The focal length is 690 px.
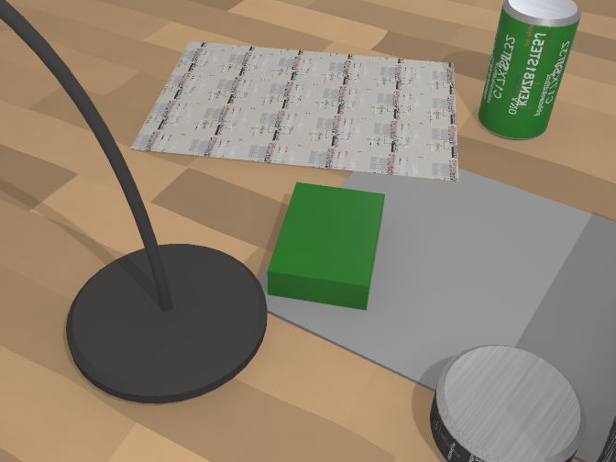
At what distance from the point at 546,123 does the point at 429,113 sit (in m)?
0.111

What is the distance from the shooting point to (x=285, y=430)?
423 mm

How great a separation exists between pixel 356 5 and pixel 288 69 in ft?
0.614

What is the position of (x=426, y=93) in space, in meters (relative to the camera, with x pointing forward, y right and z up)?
(0.708, 0.122, 0.141)

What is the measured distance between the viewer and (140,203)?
40.2cm

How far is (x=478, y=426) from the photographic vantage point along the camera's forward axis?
38.5 centimetres

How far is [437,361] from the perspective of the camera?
1.509 feet

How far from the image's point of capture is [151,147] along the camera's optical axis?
2.069ft

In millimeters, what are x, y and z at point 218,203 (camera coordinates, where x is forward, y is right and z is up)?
(578, -75, 23)

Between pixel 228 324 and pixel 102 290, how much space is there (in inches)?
3.73

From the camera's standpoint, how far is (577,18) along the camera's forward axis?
22.94 inches

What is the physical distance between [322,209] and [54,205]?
226 millimetres

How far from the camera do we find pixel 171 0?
86.6cm

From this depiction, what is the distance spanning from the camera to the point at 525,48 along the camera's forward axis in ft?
1.938

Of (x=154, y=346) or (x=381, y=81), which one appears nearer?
(x=154, y=346)

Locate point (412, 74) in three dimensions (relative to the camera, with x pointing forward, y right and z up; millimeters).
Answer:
(737, 111, 167)

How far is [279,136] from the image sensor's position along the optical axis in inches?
25.50

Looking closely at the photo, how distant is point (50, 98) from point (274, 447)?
45.3 centimetres

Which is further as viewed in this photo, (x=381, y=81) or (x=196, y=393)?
(x=381, y=81)

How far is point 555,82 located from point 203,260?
35.4cm
